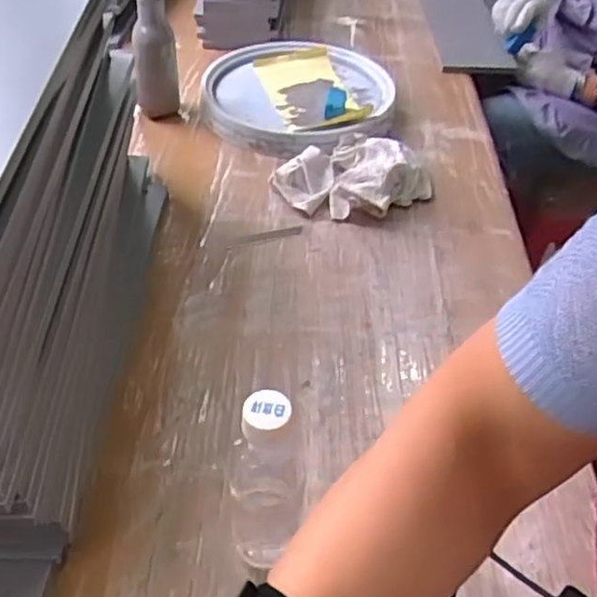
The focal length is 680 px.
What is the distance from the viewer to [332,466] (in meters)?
0.622

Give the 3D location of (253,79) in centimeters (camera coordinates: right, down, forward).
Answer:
(-7.6, -37.0, 114.8)

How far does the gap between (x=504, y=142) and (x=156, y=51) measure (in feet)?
2.077

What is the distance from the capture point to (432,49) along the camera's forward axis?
4.536 feet

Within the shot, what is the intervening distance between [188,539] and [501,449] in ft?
1.036

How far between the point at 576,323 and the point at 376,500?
0.417 ft

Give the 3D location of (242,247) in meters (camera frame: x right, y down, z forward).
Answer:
(-0.069, -0.063, 0.834)

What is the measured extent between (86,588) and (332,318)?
14.81 inches

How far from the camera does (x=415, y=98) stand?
3.844ft

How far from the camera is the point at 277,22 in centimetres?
129.0

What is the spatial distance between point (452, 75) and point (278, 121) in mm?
383

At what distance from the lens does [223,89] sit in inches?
43.58

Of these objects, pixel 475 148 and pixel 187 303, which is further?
pixel 475 148

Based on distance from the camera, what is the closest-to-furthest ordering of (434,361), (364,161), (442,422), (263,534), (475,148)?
(442,422)
(263,534)
(434,361)
(364,161)
(475,148)

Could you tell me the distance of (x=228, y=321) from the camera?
0.734 metres

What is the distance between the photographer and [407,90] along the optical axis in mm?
1179

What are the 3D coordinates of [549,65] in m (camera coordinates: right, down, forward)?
(0.469, -0.436, 1.305)

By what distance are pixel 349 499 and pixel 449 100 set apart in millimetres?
979

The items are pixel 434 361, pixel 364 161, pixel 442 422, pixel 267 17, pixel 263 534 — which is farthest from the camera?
pixel 267 17

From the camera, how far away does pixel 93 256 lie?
0.671m

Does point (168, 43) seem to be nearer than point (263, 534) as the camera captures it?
No

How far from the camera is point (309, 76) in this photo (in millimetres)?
1170
